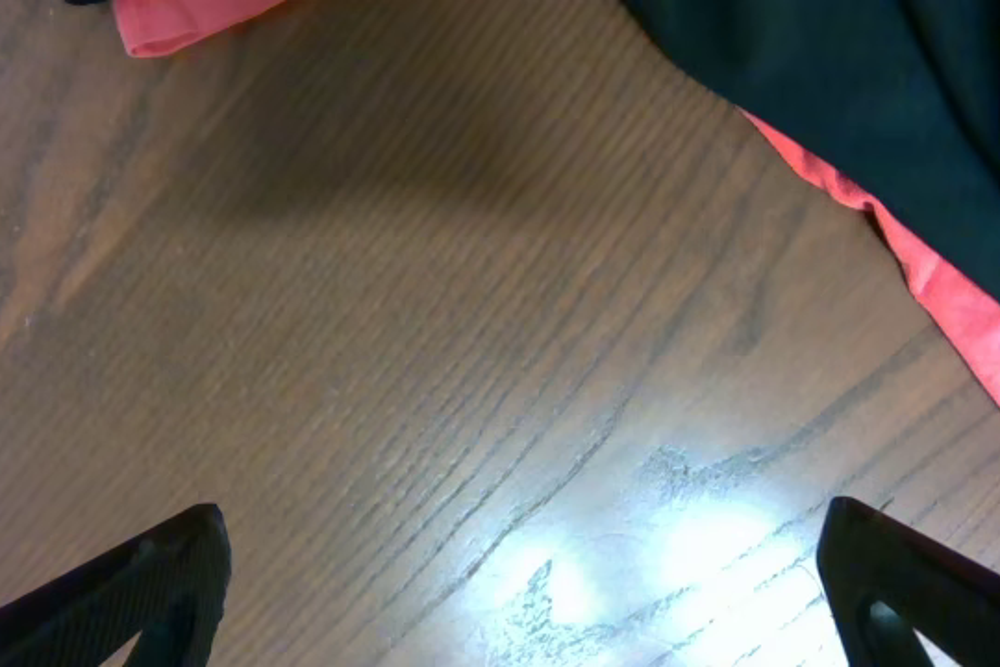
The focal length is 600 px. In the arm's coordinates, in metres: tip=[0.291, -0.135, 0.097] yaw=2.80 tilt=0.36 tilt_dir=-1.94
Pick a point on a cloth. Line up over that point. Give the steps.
Cloth: pixel (945, 95)
Going straight down, the gripper lands at: (515, 412)
Gap right in the image ≈ 0.130 m
Gap up in the image ≈ 0.101 m
Image right, in the arm's axes = (cos(yaw), sin(yaw)) = (cos(2.80), sin(2.80)) = (-0.942, 0.335)
Image up, in the arm's axes = (-sin(yaw), cos(yaw)) = (-0.335, -0.942)
Move = gap right × image right + gap up × image up = 0.130 × (-0.942, 0.335) + 0.101 × (-0.335, -0.942) = (-0.156, -0.052) m
New position = tip + move = (0.291, -0.135) + (-0.156, -0.052) = (0.135, -0.187) m
Length of the move = √((-0.156)² + (-0.052)²) = 0.164 m
Lined up before moving (within 0.02 m)? 0.164 ≥ 0.02, so no
